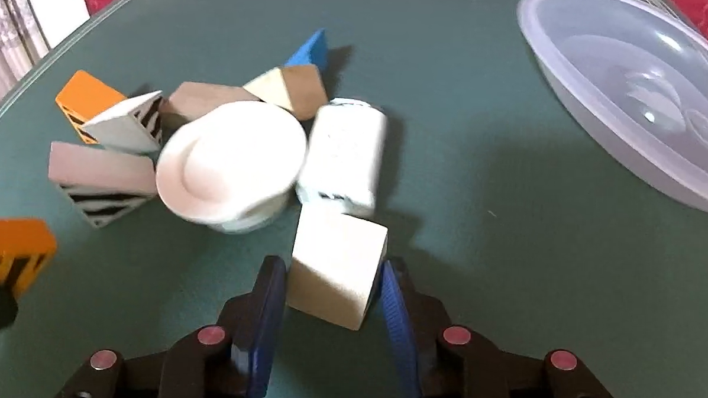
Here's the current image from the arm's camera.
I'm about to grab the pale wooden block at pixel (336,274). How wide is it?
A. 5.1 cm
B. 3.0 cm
B
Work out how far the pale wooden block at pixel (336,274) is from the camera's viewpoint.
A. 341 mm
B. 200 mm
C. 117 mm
C
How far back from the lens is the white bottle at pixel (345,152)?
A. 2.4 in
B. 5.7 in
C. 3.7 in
B
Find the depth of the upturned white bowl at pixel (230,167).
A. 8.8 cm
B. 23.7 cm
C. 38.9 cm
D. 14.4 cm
D
